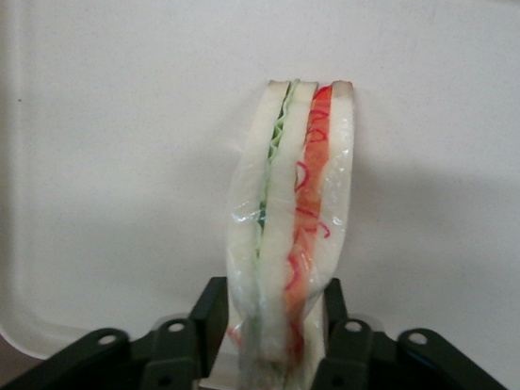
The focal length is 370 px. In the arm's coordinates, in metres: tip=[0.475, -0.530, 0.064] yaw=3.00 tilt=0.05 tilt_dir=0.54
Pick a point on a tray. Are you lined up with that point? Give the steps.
Tray: pixel (471, 135)
Spot straight below the gripper: (276, 295)
Offset right in the image: about 0.105 m
Offset up in the image: about 0.066 m
Image right, in the arm's axes = (cos(yaw), sin(yaw)) = (cos(3.00), sin(3.00)) = (-0.990, 0.141)
Image up, in the arm's axes = (-sin(yaw), cos(yaw)) = (-0.141, -0.990)
Move = offset right * image right + offset up * image up = 0.105 * (-0.990, 0.141) + 0.066 * (-0.141, -0.990) = (-0.113, -0.051) m
Target = tip + move = (0.475, -0.530) + (-0.113, -0.051) = (0.362, -0.581) m
Length of the move = sqrt((-0.113)^2 + (-0.051)^2) = 0.124 m
Lined up (within 0.02 m)? 0.124 >= 0.02, so no
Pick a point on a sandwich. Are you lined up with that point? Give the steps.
Sandwich: pixel (293, 231)
Spot straight below the gripper: (276, 295)
Offset right in the image: about 0.008 m
Offset up in the image: about 0.035 m
Image right, in the arm's axes = (cos(yaw), sin(yaw)) = (cos(3.00), sin(3.00)) = (-0.990, 0.141)
Image up, in the arm's axes = (-sin(yaw), cos(yaw)) = (-0.141, -0.990)
Move = offset right * image right + offset up * image up = 0.008 * (-0.990, 0.141) + 0.035 * (-0.141, -0.990) = (-0.013, -0.034) m
Target = tip + move = (0.475, -0.530) + (-0.013, -0.034) = (0.462, -0.564) m
Length of the move = sqrt((-0.013)^2 + (-0.034)^2) = 0.036 m
Lined up (within 0.02 m)? 0.036 >= 0.02, so no
